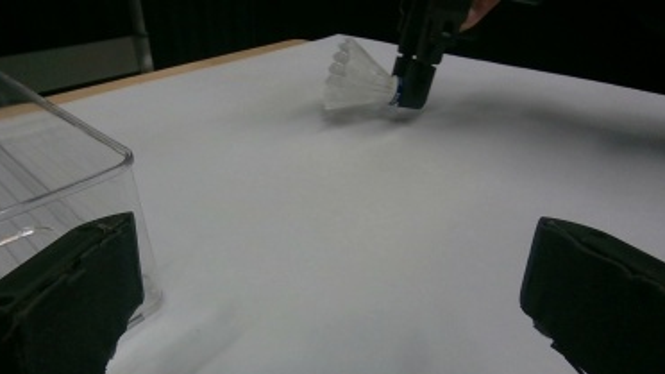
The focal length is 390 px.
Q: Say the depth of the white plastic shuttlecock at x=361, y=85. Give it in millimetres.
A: 348 mm.
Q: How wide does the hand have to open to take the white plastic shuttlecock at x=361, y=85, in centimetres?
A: 5.3 cm.
